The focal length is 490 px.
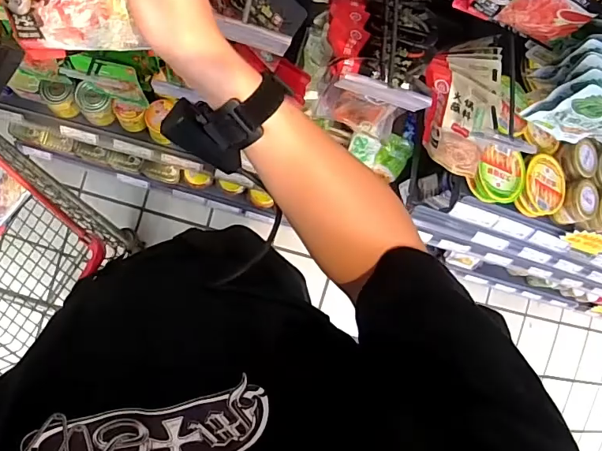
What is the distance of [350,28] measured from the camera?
1.784 feet

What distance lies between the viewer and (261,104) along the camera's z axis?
1.119ft

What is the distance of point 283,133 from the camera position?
0.351 m

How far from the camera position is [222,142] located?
367mm

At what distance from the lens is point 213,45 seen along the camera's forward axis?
32.2 cm

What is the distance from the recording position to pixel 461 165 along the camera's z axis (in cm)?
70.6

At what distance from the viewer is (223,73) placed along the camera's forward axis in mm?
325

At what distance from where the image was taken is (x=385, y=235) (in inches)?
14.76
